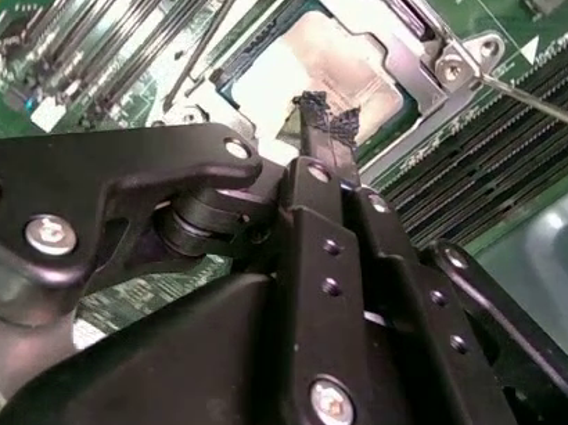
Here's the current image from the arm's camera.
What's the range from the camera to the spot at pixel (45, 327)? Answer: Approx. 7.1 cm.
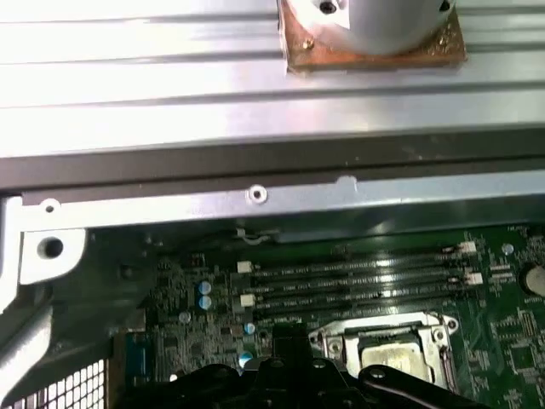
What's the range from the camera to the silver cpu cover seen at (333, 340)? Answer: Approx. 21.5 cm.
